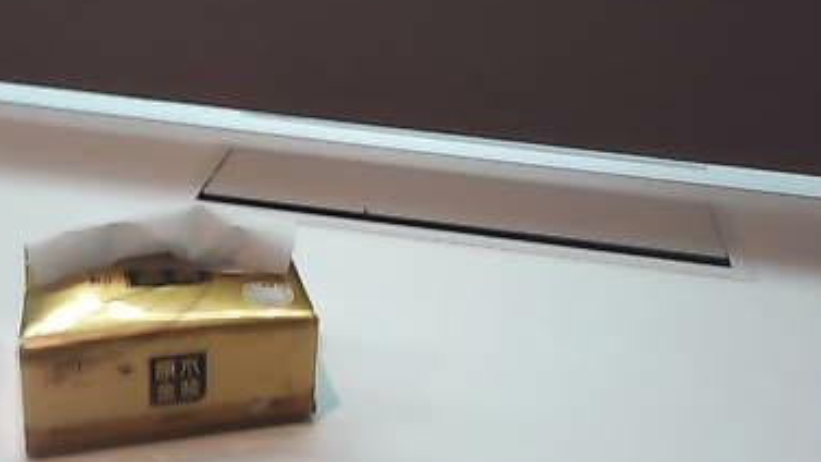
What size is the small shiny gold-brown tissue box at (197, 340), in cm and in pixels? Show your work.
Physical span ≈ 13.2 cm
Endpoints: (20, 362), (316, 326)
Span in pixels = sqrt((316 - 20)^2 + (362 - 326)^2) = 298 px
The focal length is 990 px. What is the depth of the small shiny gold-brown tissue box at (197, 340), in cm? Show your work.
Depth = focal length * physical span / span in pixels = 990 * 13.2 / 298 = 43.9 cm
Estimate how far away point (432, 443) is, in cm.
47.8
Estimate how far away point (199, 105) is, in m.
0.806
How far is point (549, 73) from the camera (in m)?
0.754
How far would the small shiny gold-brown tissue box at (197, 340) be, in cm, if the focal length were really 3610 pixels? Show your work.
Depth = focal length * physical span / span in pixels = 3610 * 13.2 / 298 = 159.9 cm
